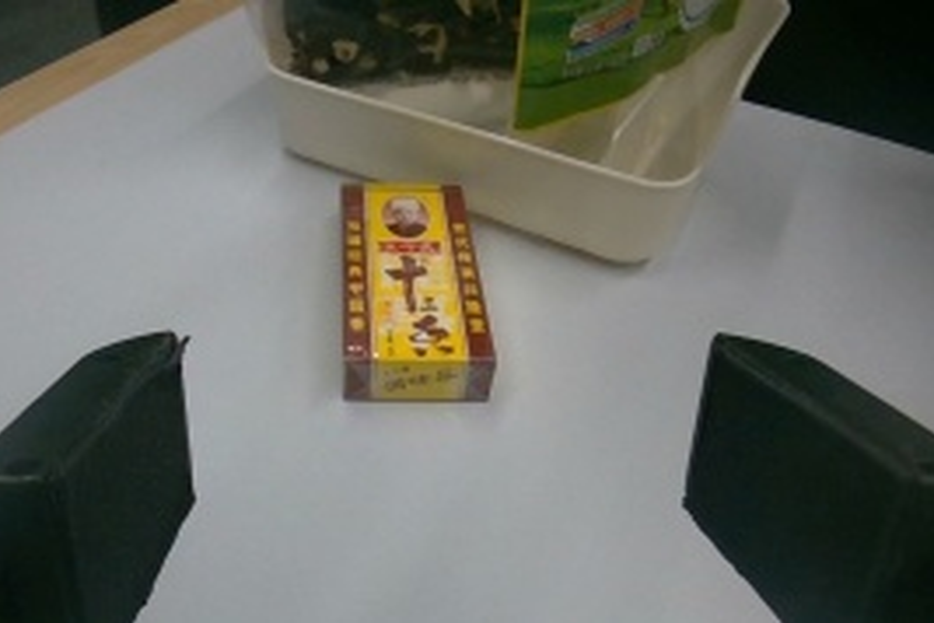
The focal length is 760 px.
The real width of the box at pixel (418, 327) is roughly six centimetres.
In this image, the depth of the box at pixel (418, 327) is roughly thirty centimetres.
